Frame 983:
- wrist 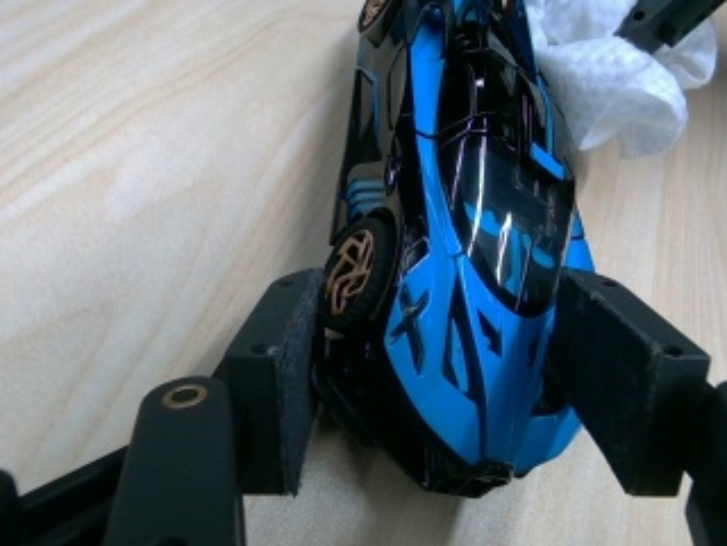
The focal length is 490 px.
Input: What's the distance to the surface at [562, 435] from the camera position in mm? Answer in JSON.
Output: {"value_mm": 88}
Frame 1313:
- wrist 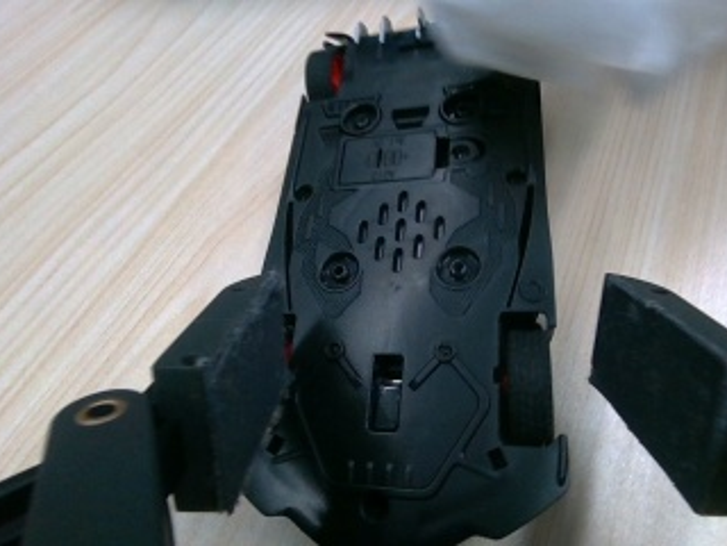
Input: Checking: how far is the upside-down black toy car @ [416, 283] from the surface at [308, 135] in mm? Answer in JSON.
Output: {"value_mm": 58}
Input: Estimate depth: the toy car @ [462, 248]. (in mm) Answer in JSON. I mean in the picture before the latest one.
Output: {"value_mm": 81}
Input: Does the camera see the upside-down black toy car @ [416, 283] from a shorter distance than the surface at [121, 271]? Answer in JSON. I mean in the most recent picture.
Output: {"value": true}
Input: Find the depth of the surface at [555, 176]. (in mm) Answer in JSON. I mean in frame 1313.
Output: {"value_mm": 158}
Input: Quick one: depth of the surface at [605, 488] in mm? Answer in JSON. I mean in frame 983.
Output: {"value_mm": 118}
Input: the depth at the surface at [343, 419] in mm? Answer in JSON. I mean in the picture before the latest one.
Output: {"value_mm": 84}
